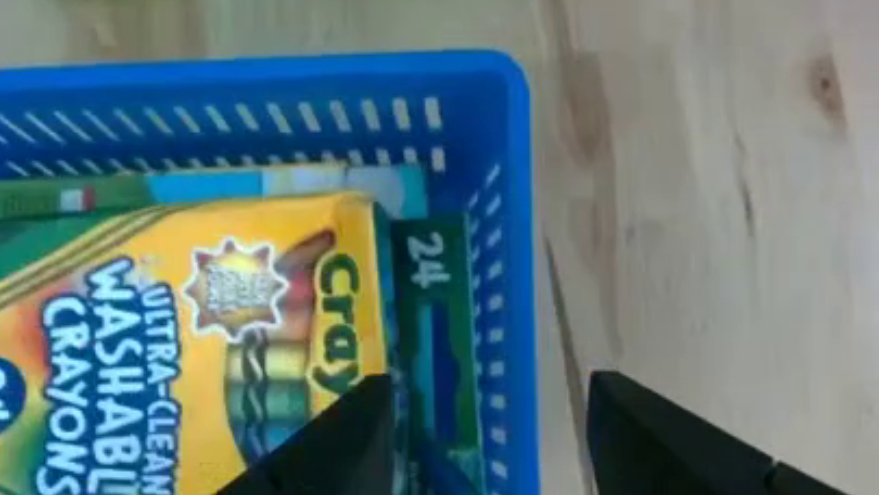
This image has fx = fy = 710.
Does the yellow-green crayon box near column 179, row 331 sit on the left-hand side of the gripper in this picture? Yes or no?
yes
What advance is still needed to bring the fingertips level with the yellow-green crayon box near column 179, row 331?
about 0.043 meters
